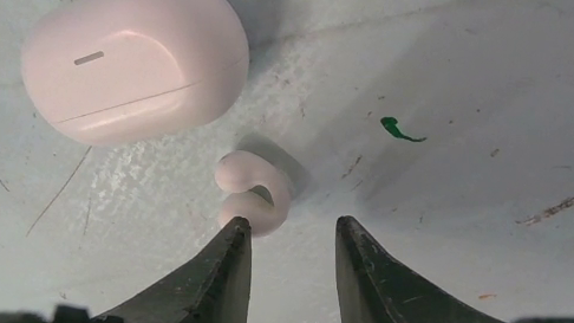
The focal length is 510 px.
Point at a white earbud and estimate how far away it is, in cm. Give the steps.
Position in the image: (246, 172)
Endpoints: (253, 154), (253, 236)
Size in pixels = 236 − 154 = 82 px
Physical size ≈ 2.6 cm
Depth = focal length × physical size ÷ size in pixels = 510 × 2.6 ÷ 82 = 16.2 cm
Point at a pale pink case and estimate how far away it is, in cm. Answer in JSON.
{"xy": [134, 57], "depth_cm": 11.8}
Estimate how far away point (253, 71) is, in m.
0.139
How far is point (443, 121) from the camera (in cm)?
13.0
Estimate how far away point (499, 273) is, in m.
0.151
